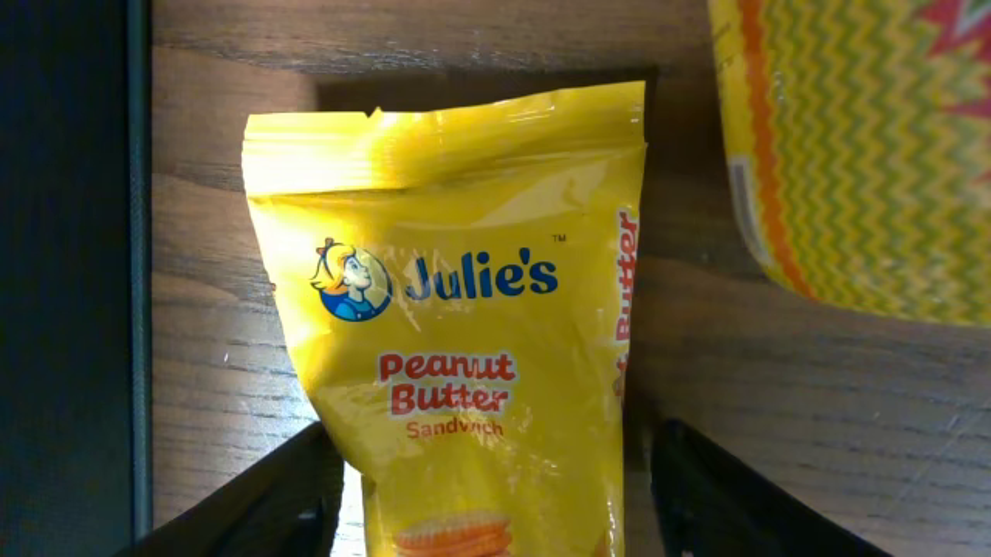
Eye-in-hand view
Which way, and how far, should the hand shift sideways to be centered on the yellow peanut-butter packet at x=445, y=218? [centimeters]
0.7 cm to the left.
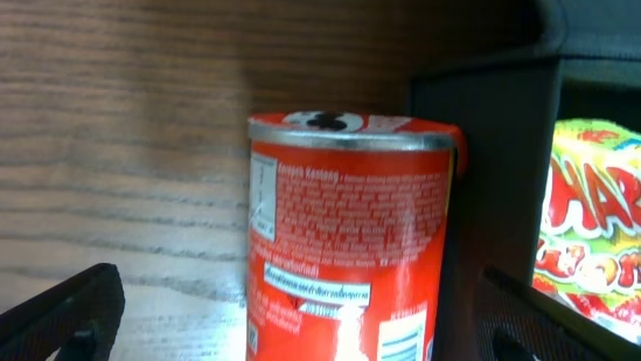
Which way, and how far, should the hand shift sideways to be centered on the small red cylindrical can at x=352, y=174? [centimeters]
1.6 cm to the right.
